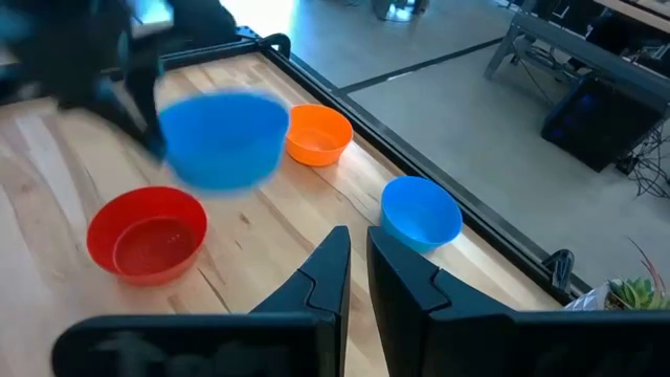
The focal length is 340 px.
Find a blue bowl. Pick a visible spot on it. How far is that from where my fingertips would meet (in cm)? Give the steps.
Where the fingertips would meet: at (367, 244), depth ≈ 10.9 cm
Blue bowl: at (422, 219), depth ≈ 51.9 cm
Ahead = object depth − fingertip depth = 51.9 − 10.9 = 41.0 cm
Right of the fingertips ≈ 12.4 cm
Down from the fingertips ≈ 3.1 cm
Total distance = √(ahead² + right² + down²) = √(41.0² + 12.4² + 3.1²) = 42.9 cm
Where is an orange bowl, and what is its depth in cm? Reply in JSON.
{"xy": [319, 135], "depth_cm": 60.0}
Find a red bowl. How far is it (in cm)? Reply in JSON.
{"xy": [148, 228], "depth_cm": 41.8}
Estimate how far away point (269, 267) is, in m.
0.423
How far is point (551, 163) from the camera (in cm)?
229.2
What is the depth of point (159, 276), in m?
0.352
